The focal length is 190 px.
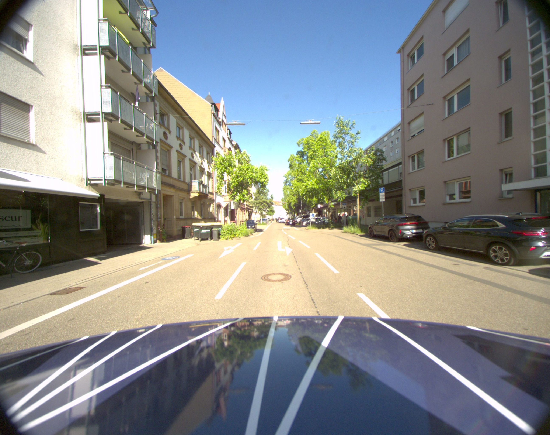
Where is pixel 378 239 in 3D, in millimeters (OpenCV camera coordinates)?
(7226, 1360, 13569)

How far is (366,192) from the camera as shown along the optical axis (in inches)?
738

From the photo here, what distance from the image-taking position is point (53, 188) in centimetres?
635

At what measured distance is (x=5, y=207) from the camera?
7.21 metres

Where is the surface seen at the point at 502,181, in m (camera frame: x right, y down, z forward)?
(11.14, -1.88, 9.50)

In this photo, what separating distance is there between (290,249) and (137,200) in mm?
9336

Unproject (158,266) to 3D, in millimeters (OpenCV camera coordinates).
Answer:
(-4551, 1823, 7483)

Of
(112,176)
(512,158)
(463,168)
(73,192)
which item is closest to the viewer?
(73,192)

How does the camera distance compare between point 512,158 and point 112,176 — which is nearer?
point 112,176

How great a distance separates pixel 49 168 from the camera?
699 cm

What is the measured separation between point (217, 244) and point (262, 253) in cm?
554

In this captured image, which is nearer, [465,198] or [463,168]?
[463,168]

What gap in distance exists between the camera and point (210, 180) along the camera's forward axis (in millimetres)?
23987

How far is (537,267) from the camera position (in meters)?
5.79

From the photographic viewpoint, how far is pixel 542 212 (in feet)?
27.6

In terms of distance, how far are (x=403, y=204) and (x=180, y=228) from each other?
755 inches

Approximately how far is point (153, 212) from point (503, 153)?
64.2ft

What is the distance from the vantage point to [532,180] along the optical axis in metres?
8.31

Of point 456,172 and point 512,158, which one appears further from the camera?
point 456,172

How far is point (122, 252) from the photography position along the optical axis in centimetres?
1007

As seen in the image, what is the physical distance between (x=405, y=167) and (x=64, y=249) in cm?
2174

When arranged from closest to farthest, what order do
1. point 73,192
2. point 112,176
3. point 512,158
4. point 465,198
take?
point 73,192 → point 112,176 → point 512,158 → point 465,198

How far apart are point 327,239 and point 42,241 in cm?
1417
